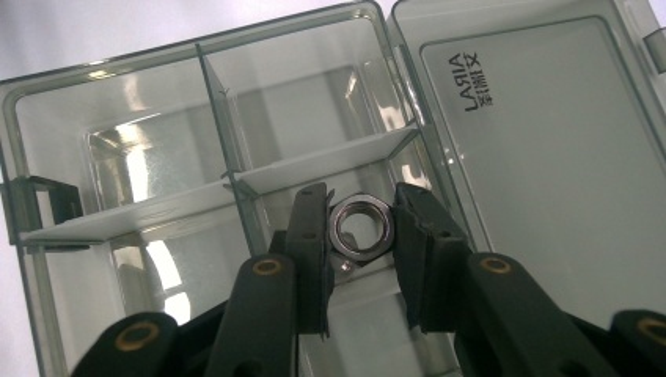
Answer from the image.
Please compute the straight-line distance between the surface at (486, 192) and the surface at (539, 128). Roughly is fine. Say it as you would aloud.
Answer:
four centimetres
So which is further, the surface at (539, 128) or the surface at (423, 120)?
Answer:
the surface at (539, 128)
I need to know if the surface at (27, 41) is closer than 10 centimetres to the camera.
Answer:
no
From the viewpoint of this shot, is the surface at (486, 192) under 8 centimetres away?
Answer:
no
Estimate the distance that separates the surface at (487, 142) and the surface at (27, 41). Roughly is fine. Say it as you would aloud.
Answer:
twenty-one centimetres
What's the distance to the surface at (487, 142) from the camera position? Roughly is fine. Say it as you would aloud.
Answer:
sixteen centimetres
How far away does the surface at (71, 330) sit from the point where this was shot? Roughly is fine. Say it as you would aloud.
Answer:
fourteen centimetres
What's the distance between the surface at (423, 120) and the surface at (71, 330)? Roughly is fine. Say it as you would aloud.
Answer:
sixteen centimetres
